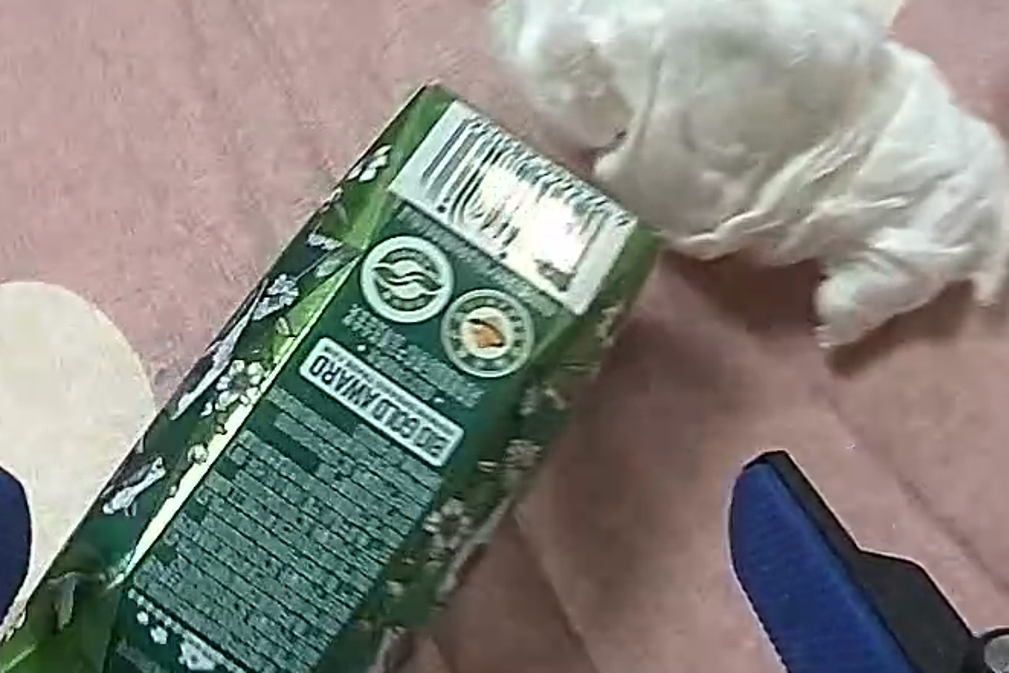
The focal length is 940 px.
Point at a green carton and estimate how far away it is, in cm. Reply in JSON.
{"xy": [266, 559], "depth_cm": 11.2}
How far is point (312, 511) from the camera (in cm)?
11.5
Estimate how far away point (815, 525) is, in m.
0.09
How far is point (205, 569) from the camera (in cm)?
11.1
